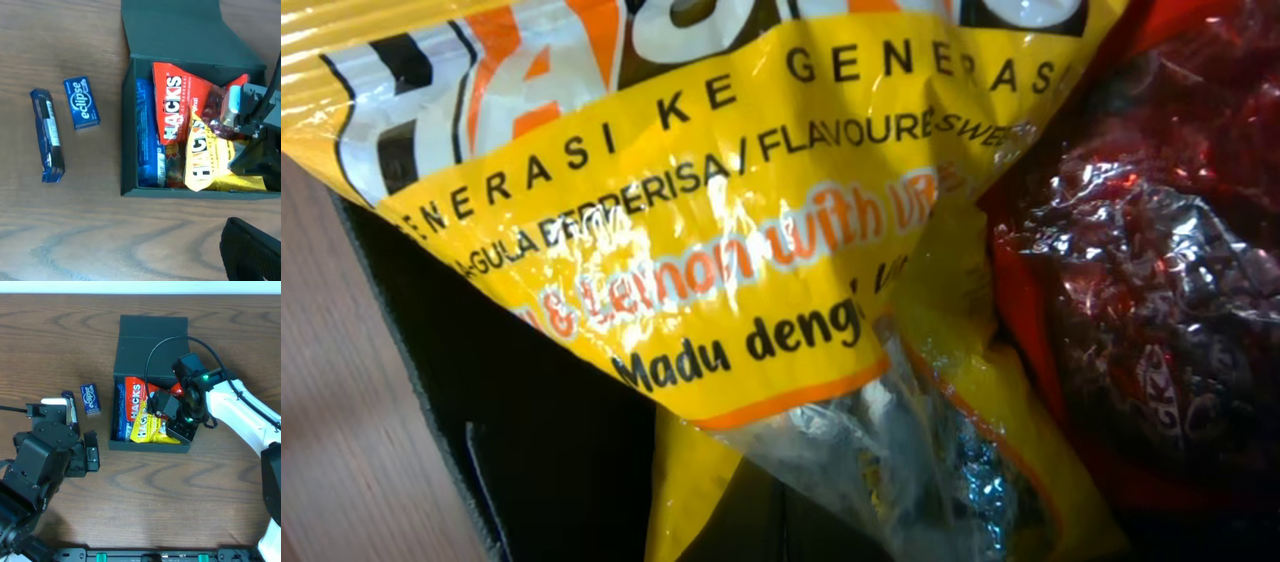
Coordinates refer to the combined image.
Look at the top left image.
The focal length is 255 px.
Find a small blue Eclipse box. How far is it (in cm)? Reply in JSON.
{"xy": [82, 103], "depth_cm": 37.8}
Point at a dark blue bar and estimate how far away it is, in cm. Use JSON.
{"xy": [48, 134], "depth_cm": 35.0}
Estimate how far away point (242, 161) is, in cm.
30.3
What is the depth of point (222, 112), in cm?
26.8
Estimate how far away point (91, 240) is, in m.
0.341
